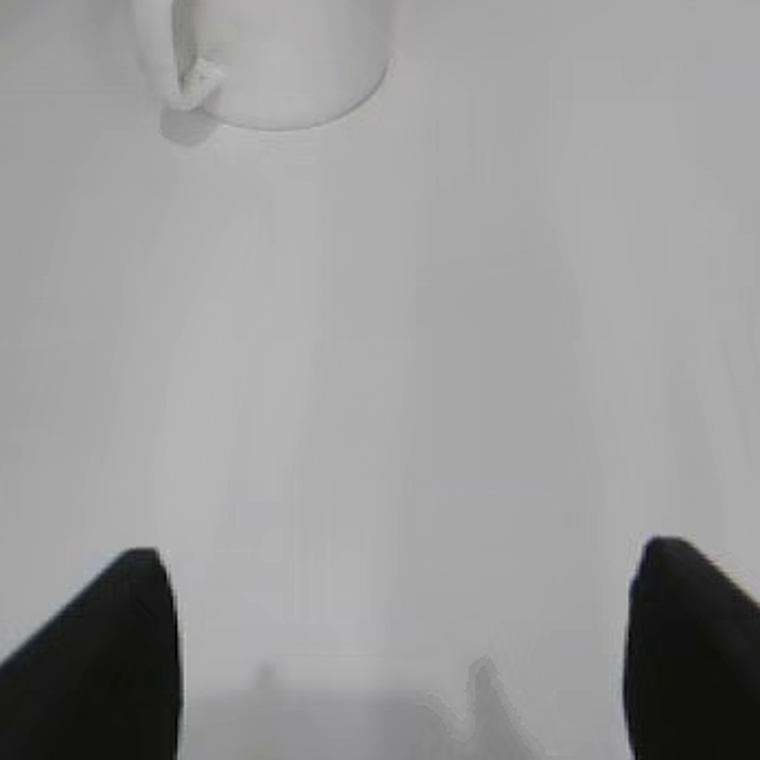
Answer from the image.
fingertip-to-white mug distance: 11.4in
